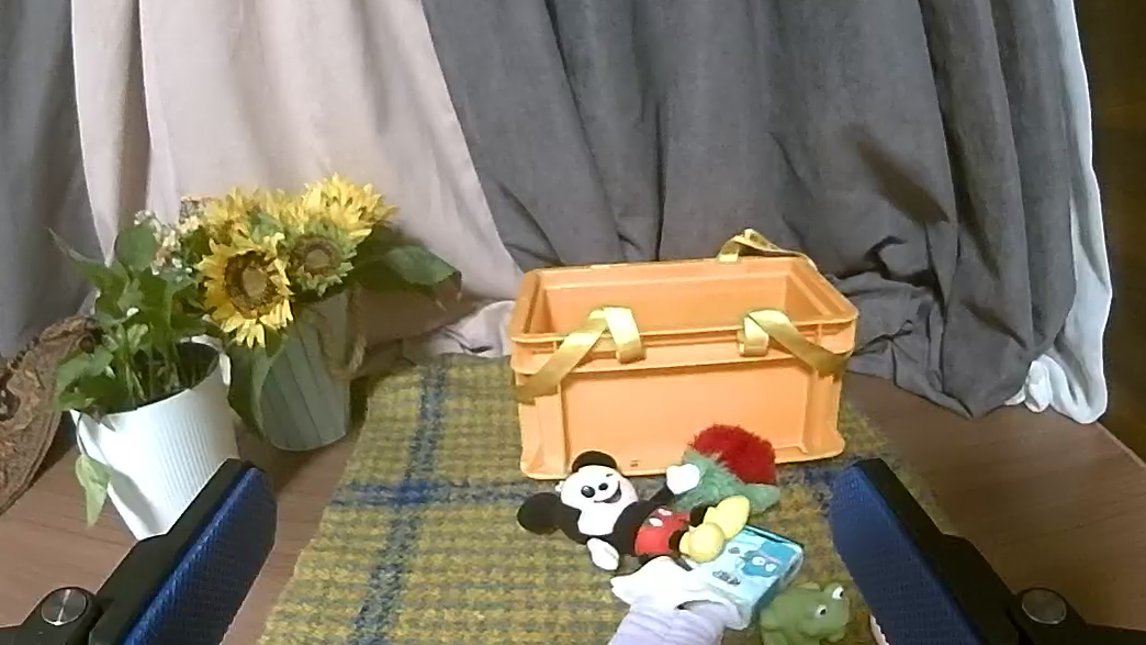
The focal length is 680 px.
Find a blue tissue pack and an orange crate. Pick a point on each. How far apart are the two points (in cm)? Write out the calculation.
Blue tissue pack: at (753, 564), depth ≈ 40.7 cm
Orange crate: at (676, 366), depth ≈ 52.9 cm
Difference across the image ≈ 12.4 cm
Depth difference = 52.9 - 40.7 = 12.2 cm
Total distance = √(difference across the image² + depth difference²) = √(12.4² + 12.2²) = 17.4 cm
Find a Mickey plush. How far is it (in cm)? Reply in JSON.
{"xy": [621, 509], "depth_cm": 46.9}
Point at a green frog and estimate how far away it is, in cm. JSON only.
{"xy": [802, 619], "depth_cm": 34.4}
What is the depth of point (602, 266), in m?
0.70
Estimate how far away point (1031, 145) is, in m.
0.51
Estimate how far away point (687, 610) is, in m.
0.36
